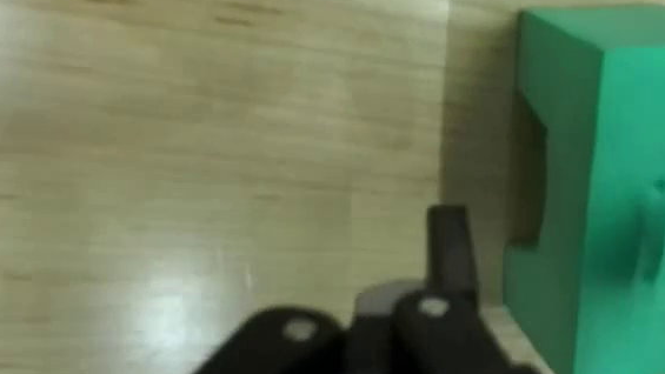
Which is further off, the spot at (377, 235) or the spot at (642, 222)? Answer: The spot at (377, 235)
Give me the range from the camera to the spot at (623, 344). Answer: Roughly 17.2 cm
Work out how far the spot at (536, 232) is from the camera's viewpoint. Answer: Roughly 20.5 cm
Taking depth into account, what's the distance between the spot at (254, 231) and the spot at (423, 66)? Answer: Roughly 5.1 cm
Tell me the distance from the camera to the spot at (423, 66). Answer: Roughly 18.4 cm
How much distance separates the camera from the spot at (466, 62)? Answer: Roughly 18.5 cm
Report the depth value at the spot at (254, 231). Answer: Roughly 19.0 cm
